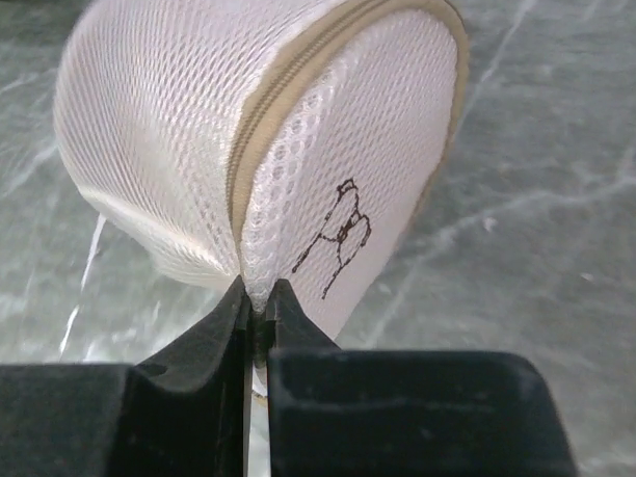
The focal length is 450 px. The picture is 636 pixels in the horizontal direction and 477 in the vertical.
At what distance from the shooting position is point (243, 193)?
121mm

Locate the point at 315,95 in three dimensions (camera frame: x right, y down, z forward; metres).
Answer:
(-0.001, -0.038, 0.120)

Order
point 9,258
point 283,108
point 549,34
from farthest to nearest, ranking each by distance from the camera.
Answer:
point 549,34
point 9,258
point 283,108

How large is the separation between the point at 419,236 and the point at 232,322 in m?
0.237

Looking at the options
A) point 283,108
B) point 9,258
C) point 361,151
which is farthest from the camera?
point 9,258

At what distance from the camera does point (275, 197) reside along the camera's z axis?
12.2 centimetres

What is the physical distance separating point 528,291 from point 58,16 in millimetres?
385

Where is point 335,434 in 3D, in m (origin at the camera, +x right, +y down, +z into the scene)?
(0.001, 0.013, 0.030)

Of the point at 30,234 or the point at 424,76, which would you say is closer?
the point at 424,76

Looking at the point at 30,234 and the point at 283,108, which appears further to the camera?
the point at 30,234

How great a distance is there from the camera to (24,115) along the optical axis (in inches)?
11.75

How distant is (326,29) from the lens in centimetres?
12.1

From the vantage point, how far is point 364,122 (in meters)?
0.145

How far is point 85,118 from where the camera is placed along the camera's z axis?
0.154 m

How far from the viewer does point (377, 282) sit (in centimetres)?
31.3

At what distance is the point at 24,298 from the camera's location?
0.289 m

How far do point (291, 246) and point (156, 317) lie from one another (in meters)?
0.195

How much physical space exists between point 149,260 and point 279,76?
0.715ft

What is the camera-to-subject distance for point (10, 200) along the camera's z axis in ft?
0.962

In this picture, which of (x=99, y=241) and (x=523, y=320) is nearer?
(x=99, y=241)

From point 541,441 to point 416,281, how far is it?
11.36 inches

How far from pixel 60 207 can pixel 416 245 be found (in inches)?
9.70

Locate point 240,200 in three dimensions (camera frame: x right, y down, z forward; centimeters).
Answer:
(-2.1, -1.1, 12.2)
